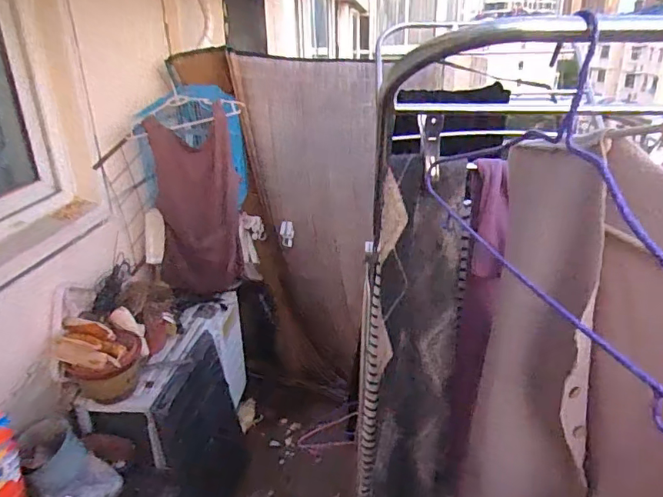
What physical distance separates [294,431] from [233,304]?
597 mm

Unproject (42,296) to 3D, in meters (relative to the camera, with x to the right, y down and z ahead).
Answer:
(-0.769, 0.128, 1.350)

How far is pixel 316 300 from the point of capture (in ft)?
6.969

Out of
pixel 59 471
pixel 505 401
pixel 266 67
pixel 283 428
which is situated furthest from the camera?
pixel 283 428

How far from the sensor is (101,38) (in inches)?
61.94

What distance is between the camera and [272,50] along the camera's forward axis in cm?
259.0

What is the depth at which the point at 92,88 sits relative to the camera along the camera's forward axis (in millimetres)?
1529

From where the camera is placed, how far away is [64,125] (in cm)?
146.7

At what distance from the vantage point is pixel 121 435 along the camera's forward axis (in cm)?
135.5

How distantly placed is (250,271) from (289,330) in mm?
309

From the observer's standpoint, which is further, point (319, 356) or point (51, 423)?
point (319, 356)

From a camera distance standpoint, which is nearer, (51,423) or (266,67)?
(51,423)

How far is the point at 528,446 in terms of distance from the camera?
2.091 feet

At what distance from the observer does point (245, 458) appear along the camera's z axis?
5.825 feet

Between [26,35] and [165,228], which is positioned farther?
[165,228]

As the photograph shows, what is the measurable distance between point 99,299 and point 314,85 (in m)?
1.082

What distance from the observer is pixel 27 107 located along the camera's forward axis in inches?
53.79

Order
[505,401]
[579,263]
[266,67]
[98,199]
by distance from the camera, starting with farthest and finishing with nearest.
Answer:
[266,67], [98,199], [505,401], [579,263]

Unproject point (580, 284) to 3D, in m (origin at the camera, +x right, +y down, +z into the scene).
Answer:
(0.261, 0.038, 0.532)

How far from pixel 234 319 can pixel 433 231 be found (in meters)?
1.398

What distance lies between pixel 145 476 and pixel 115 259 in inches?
25.37

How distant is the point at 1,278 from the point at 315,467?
3.739 ft

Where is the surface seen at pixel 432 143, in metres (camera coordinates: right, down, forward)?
(0.125, -0.130, 0.628)
